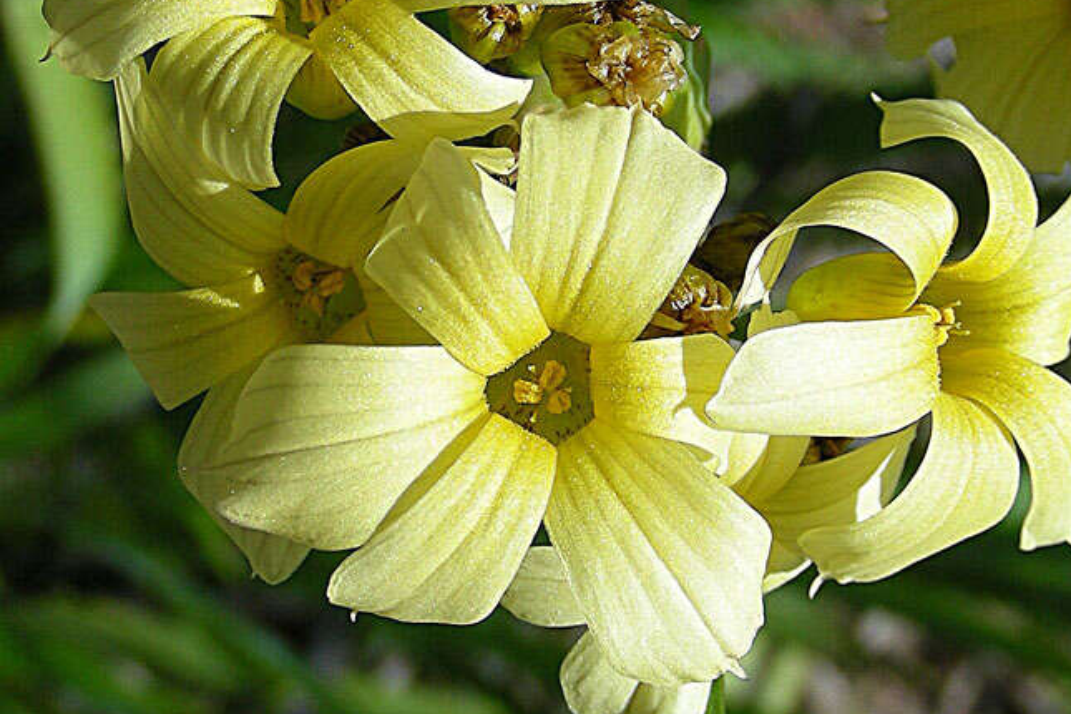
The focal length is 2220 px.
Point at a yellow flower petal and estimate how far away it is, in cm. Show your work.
Pixel: (339, 437)
Edge pixels: (216, 503), (465, 371)
Span in the image = sqrt((465 - 216)**2 + (503 - 371)**2) = 282 px
Real span ~ 1.2 cm
Distance = focal length * real span / span in the image = 2220 * 1.2 / 282 = 9.4 cm
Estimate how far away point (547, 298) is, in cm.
9.6
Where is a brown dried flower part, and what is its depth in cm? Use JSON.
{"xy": [613, 65], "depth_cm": 10.2}
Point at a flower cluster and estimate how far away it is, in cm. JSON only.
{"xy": [552, 254], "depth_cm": 9.4}
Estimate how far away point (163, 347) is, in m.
0.10
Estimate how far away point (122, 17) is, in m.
0.10
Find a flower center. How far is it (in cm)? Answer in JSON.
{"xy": [545, 389], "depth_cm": 10.3}
